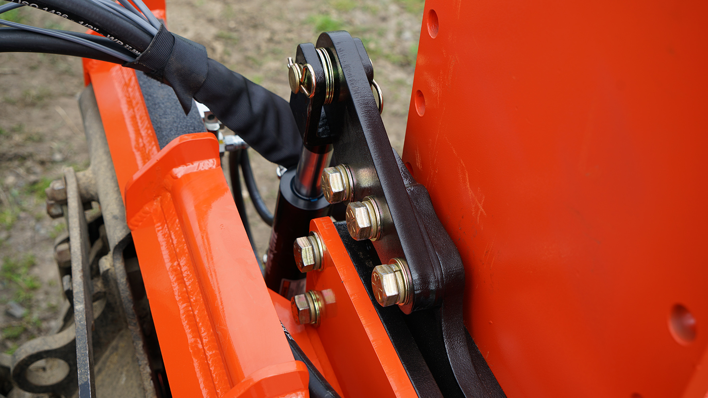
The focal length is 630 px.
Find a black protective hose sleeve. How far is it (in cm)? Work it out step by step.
Location: (223, 96)
Edge pixels: (150, 44), (299, 149)
Size in pixels = √((299 − 150)² + (149 − 44)²) = 182 px
Actual size ≈ 25.0 cm
Distance = focal length × actual size ÷ size in pixels = 630 × 25.0 ÷ 182 = 86.5 cm
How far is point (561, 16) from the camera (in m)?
0.533
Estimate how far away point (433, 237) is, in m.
0.711
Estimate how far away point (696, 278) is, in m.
0.464
